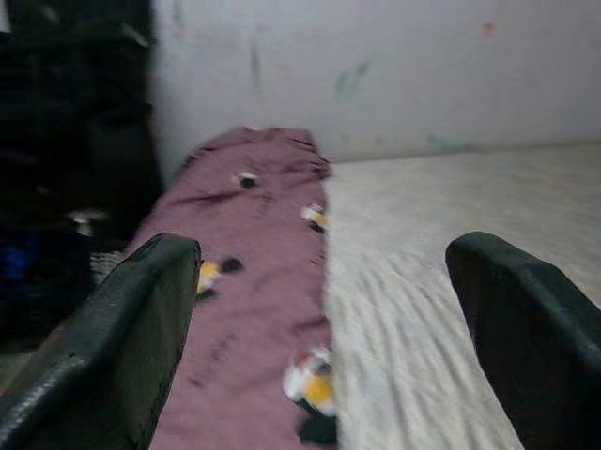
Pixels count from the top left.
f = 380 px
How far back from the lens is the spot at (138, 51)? Roughly 107.5 centimetres from the viewpoint.
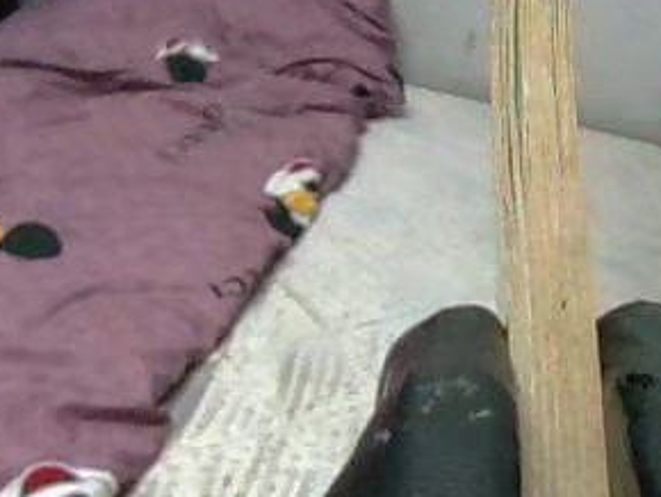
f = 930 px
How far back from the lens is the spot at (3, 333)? Roughly 71.0 centimetres from the viewpoint.
